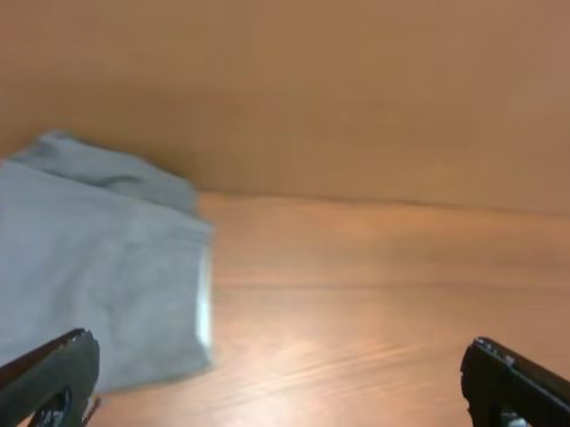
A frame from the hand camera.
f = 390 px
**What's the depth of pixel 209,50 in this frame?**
The camera is 16.1 inches from pixel 209,50.

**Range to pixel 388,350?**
I'd say 22.7 inches.

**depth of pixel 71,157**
Roughly 19.0 inches.

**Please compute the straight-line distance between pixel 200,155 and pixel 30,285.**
They're about 10.5 inches apart.

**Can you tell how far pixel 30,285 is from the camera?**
Somewhere near 17.3 inches.

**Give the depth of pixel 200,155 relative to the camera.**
The depth is 22.1 inches.

